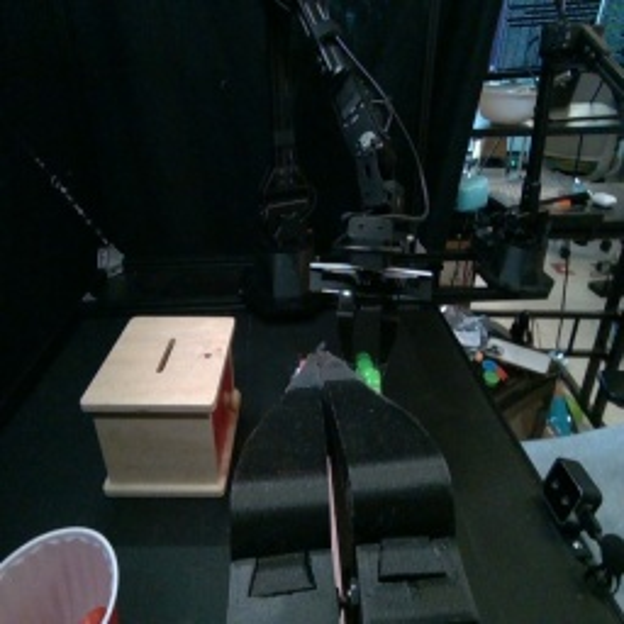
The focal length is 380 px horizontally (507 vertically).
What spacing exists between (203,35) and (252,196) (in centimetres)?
30.9

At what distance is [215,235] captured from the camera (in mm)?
1072

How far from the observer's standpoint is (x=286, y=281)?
803 mm

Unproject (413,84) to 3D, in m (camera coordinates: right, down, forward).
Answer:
(0.262, -0.454, 0.996)

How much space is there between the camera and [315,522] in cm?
7.1

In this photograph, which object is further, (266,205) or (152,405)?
(266,205)

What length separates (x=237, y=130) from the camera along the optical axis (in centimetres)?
99.0

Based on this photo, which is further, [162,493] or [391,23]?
[391,23]

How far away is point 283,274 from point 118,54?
0.59 m

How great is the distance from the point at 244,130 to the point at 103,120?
0.35 metres

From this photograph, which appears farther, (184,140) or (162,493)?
(184,140)

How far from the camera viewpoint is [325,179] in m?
1.05

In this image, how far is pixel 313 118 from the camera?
3.277ft

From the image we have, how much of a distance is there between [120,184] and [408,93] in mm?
782

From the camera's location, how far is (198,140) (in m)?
0.99

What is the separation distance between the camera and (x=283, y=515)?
0.07 m

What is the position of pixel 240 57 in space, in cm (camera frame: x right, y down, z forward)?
(-18.0, -47.7, 93.6)

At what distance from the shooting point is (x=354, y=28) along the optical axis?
94.8cm

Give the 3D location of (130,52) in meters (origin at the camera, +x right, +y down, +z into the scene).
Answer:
(-0.444, -0.478, 0.918)

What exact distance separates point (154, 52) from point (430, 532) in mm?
1073

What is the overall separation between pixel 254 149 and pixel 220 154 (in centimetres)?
9.1
